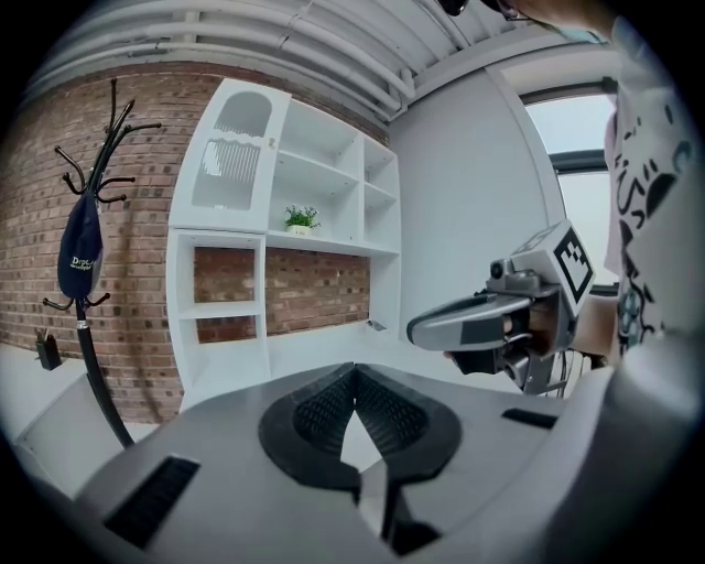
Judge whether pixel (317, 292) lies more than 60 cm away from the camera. Yep
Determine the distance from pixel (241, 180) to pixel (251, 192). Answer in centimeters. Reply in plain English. The Euclidean distance from pixel (241, 180) to pixel (251, 192) measures 5.6 cm.
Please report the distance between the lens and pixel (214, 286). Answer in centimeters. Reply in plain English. The range from the camera to pixel (214, 286) is 62.4 cm.
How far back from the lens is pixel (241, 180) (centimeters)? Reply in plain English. From the lens, pixel (241, 180) is about 42.7 cm away.
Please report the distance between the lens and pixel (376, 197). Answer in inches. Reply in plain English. Relative to the camera, pixel (376, 197) sits at a depth of 34.7 in.
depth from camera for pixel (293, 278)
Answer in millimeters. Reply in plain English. From the lens, pixel (293, 278) is about 856 mm away.
